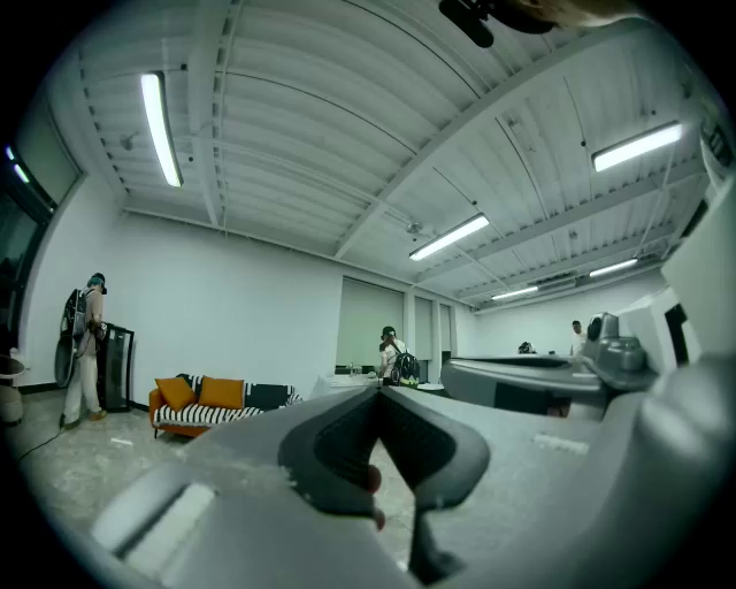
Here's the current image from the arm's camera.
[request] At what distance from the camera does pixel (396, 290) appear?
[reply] 361 centimetres or so.
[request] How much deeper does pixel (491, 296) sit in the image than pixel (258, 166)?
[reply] Pixel (491, 296) is farther by 269 centimetres.
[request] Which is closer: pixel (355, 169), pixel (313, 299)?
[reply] pixel (355, 169)
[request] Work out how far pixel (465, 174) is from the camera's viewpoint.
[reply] Somewhere near 138 centimetres.
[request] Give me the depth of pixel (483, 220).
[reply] The camera is 154 centimetres from pixel (483, 220).
